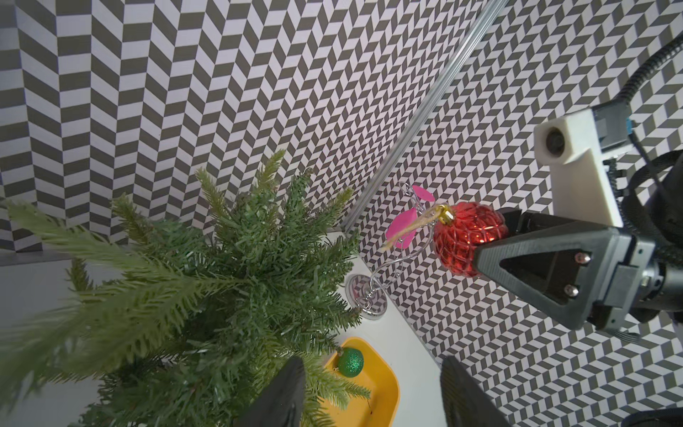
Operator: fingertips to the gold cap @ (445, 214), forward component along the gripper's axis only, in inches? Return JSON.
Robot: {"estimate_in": 4}
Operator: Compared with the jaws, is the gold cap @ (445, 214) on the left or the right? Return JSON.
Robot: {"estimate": "right"}
